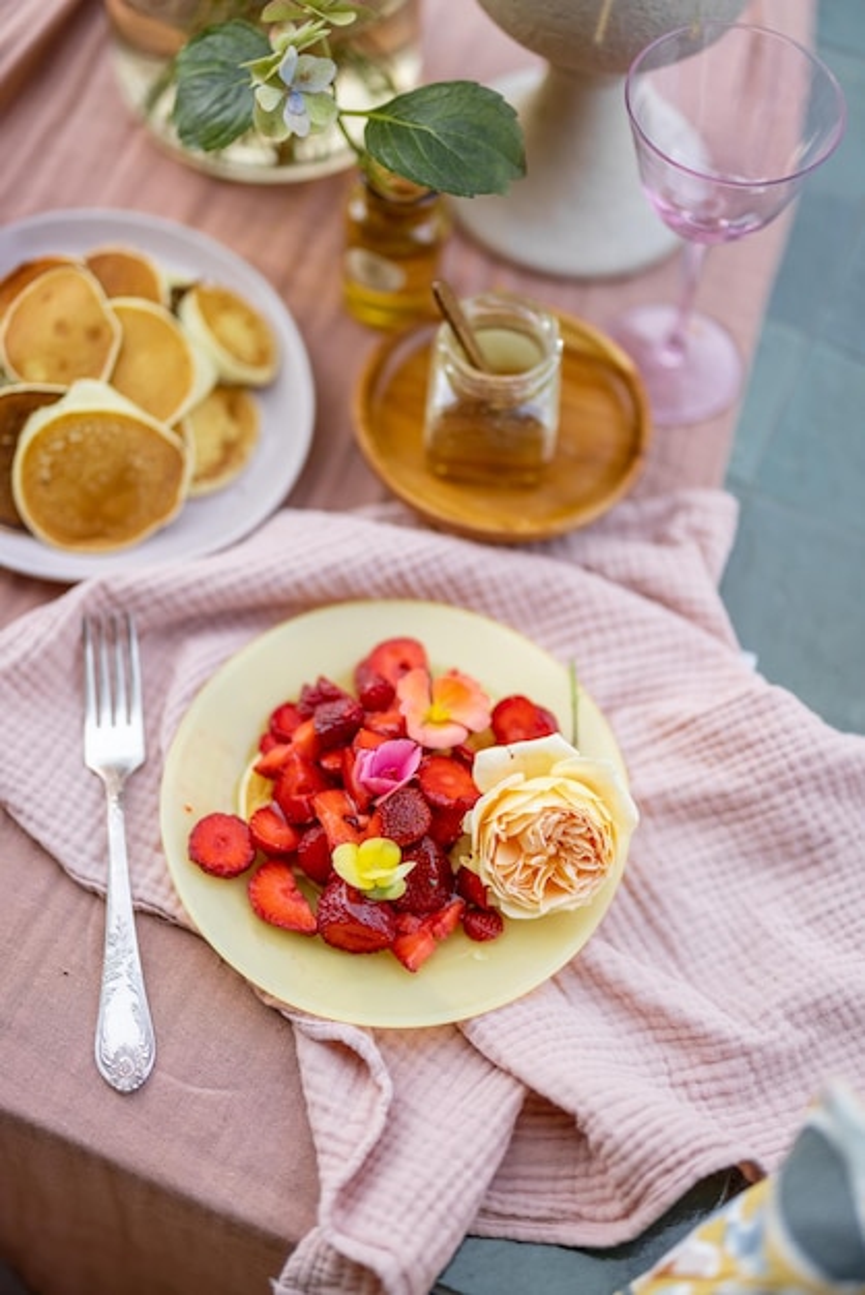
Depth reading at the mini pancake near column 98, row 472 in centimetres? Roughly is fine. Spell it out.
ninety-six centimetres
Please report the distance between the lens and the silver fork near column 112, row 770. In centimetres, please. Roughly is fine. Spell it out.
ninety-one centimetres
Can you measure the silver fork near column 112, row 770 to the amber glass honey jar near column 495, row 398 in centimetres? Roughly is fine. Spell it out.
twenty-three centimetres
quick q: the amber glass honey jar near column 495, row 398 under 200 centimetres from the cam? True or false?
true
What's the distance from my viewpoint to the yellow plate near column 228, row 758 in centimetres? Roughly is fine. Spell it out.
ninety-two centimetres
